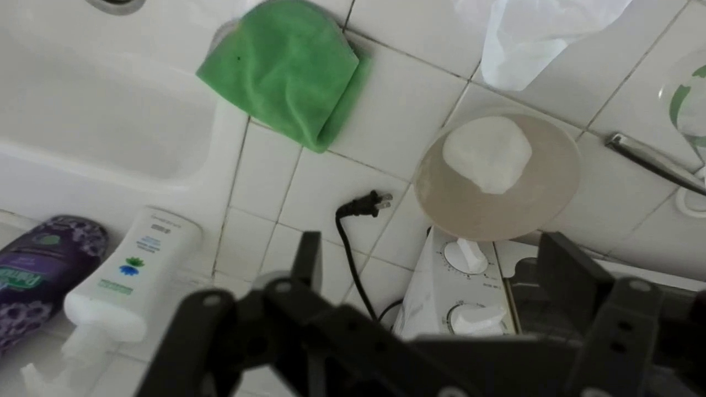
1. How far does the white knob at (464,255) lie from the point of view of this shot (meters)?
0.357 meters
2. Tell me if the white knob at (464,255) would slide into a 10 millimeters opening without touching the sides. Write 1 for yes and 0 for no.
0
